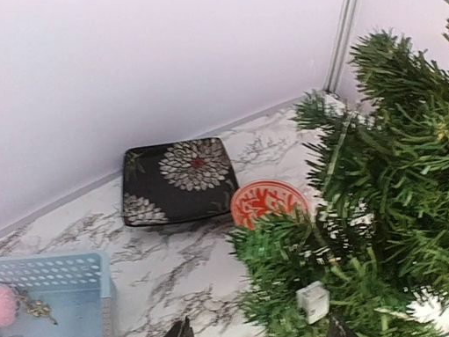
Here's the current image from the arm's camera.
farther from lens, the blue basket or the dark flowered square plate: dark flowered square plate
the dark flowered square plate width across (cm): 19.4
